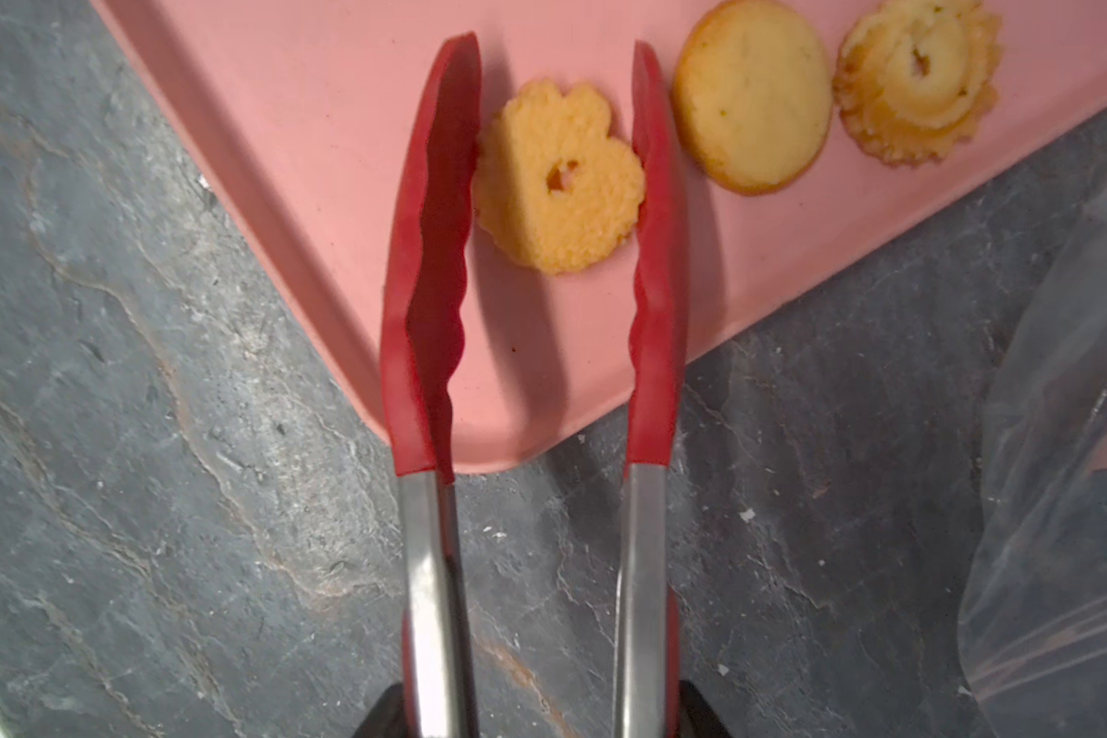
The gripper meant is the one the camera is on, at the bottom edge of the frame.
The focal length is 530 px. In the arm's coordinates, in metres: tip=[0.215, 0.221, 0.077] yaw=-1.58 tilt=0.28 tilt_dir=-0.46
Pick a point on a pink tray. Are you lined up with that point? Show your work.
Pink tray: at (291, 91)
Spot straight below the gripper: (519, 552)
Error right in the image ≈ -0.055 m
Error up in the image ≈ 0.114 m
Image right, in the arm's axes = (cos(yaw), sin(yaw)) = (cos(-1.58), sin(-1.58)) = (-0.009, -1.000)
Image up, in the arm's axes = (-sin(yaw), cos(yaw)) = (1.000, -0.009)
Move = error right × image right + error up × image up = -0.055 × (-0.009, -1.000) + 0.114 × (1.000, -0.009) = (0.114, 0.054) m
Goal = tip + move = (0.215, 0.221) + (0.114, 0.054) = (0.329, 0.275) m
Distance to move = √(0.114² + 0.054²) = 0.126 m
Lined up (within 0.02 m)? 0.126 ≥ 0.02, so no
